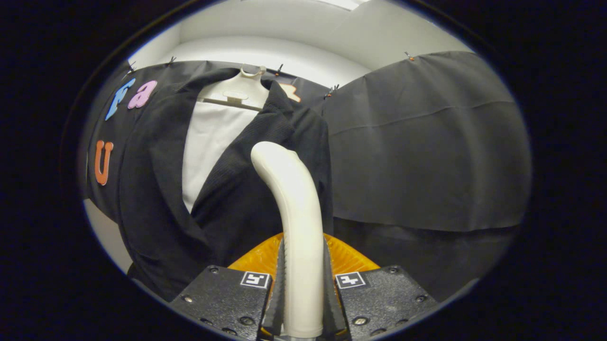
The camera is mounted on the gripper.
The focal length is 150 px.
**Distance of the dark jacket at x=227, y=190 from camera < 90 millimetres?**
Nope

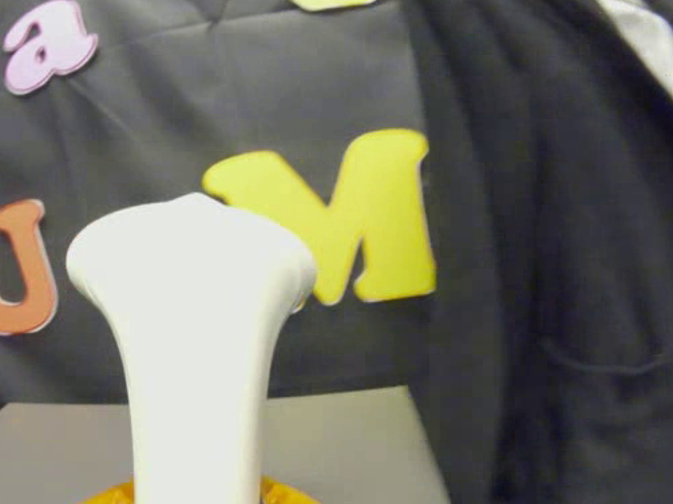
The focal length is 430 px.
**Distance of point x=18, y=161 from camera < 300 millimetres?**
Nope

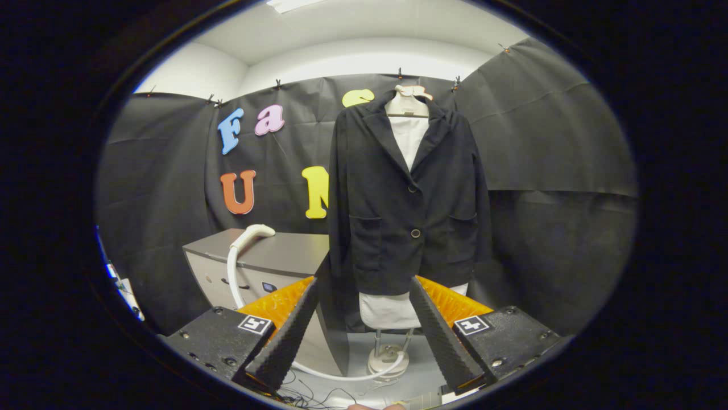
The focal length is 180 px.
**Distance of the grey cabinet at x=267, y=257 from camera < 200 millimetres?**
Nope

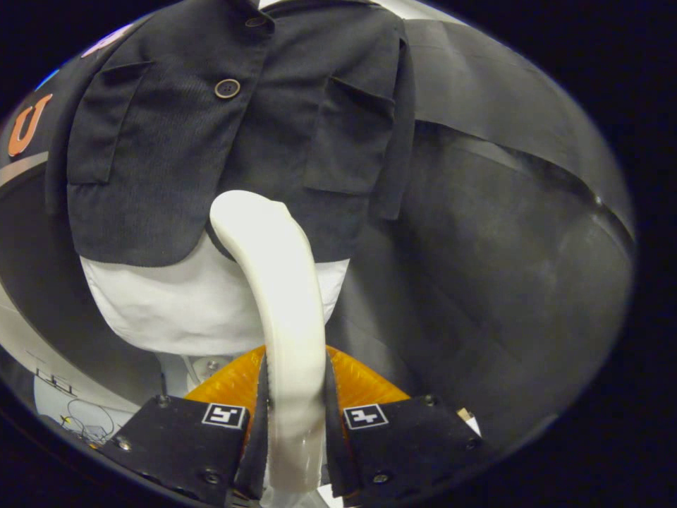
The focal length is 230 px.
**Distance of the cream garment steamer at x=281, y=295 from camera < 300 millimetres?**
Yep

